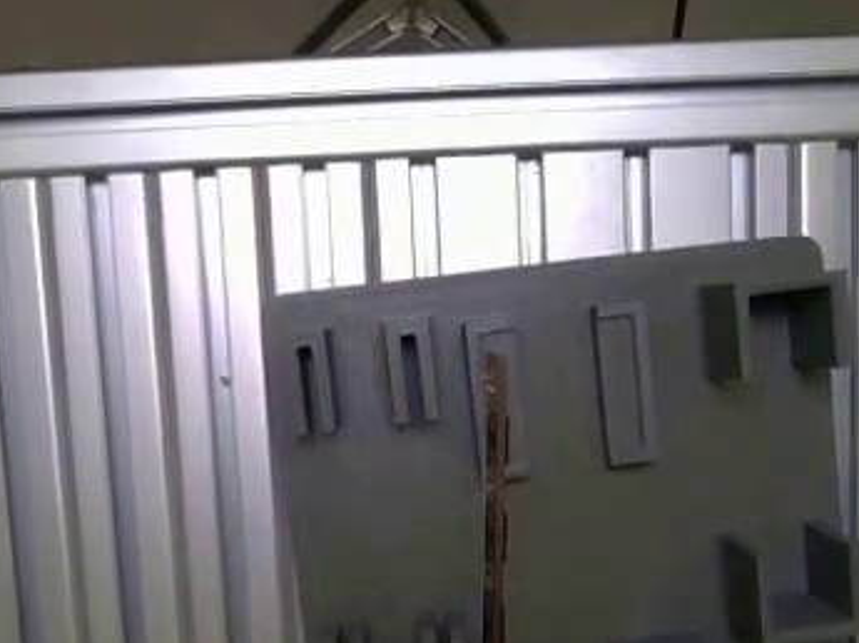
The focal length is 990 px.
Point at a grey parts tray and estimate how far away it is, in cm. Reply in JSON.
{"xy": [685, 562], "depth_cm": 37.0}
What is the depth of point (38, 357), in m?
0.363
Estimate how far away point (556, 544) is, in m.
0.368
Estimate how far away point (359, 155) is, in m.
0.357
